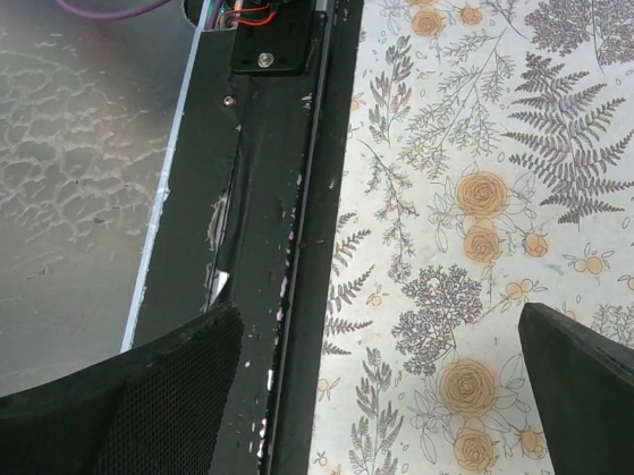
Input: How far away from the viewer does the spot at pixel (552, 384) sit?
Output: Around 11.5 centimetres.
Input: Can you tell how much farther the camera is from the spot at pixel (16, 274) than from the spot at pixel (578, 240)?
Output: Around 12.2 centimetres, I think.
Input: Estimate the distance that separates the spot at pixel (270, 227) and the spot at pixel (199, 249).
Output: Roughly 6.2 centimetres.
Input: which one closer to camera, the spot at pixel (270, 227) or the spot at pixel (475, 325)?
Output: That would be the spot at pixel (475, 325).
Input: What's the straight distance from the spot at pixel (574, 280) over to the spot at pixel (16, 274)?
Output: About 46.5 centimetres, straight-line.
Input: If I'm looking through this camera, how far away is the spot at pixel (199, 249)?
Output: Somewhere near 42.1 centimetres.
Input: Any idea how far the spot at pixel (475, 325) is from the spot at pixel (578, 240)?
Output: 10.1 centimetres
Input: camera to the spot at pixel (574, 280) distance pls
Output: It's about 33.4 centimetres away.
